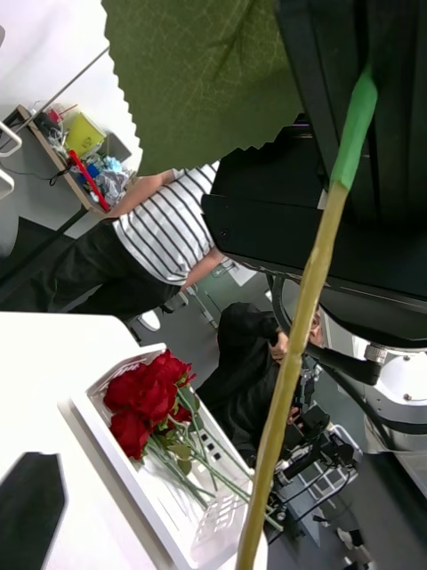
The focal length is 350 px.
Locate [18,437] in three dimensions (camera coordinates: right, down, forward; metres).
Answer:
(-0.263, 0.208, 0.471)

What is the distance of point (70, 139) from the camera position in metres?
2.23

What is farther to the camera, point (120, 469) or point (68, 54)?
point (68, 54)

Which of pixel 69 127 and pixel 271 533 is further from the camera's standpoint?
pixel 69 127

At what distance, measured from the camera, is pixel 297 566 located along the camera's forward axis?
2.71 metres

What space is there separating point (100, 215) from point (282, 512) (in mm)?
1581

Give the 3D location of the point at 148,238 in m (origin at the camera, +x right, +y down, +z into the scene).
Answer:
(-0.221, -0.164, 1.222)

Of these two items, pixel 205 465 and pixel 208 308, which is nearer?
pixel 205 465

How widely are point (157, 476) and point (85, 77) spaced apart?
2.23 m

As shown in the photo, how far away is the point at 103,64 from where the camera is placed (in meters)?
2.08

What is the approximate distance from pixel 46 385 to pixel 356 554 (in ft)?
15.73

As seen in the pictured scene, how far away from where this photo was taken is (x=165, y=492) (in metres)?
0.65

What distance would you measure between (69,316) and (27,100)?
1774mm

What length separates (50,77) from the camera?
1931 millimetres

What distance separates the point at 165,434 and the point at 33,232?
243.2 cm

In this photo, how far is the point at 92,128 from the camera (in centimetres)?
225.3

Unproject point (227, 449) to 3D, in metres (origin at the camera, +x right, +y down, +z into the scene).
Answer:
(0.036, 0.370, 0.783)

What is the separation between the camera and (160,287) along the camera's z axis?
4.356 ft

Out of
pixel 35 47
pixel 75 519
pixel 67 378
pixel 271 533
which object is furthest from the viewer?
pixel 35 47

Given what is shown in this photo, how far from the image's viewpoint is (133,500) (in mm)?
576

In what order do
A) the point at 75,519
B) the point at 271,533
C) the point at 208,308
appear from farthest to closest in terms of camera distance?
1. the point at 208,308
2. the point at 271,533
3. the point at 75,519

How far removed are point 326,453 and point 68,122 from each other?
7.619 feet

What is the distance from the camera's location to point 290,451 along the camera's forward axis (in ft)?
3.19
